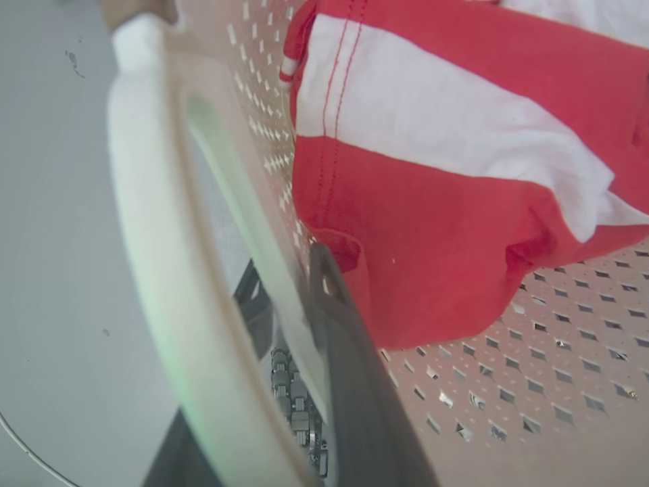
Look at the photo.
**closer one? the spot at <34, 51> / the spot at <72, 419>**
the spot at <34, 51>

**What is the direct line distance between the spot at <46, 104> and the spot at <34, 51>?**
8 cm

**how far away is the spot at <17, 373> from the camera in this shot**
51 cm

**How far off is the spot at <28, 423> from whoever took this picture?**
53 cm

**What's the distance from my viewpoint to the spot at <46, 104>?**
44 cm

